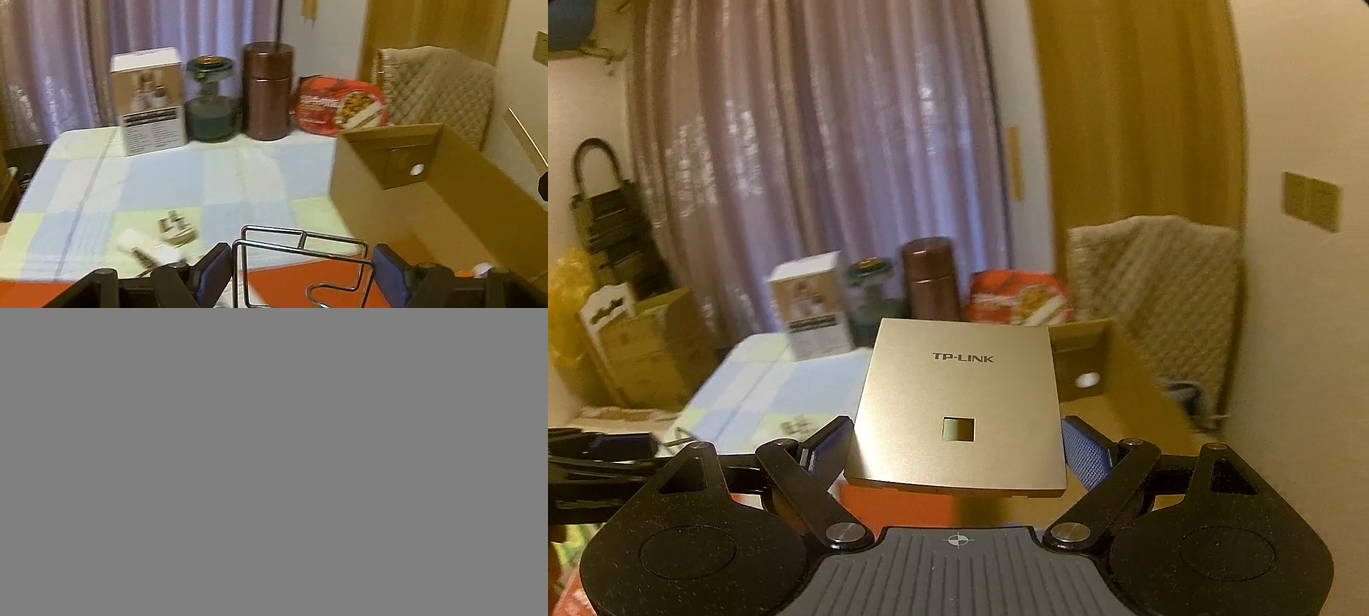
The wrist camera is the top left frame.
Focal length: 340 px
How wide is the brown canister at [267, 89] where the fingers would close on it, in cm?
10.5 cm
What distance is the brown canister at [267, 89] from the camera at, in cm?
67.3 cm
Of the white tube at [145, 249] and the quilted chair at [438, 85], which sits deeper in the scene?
The quilted chair
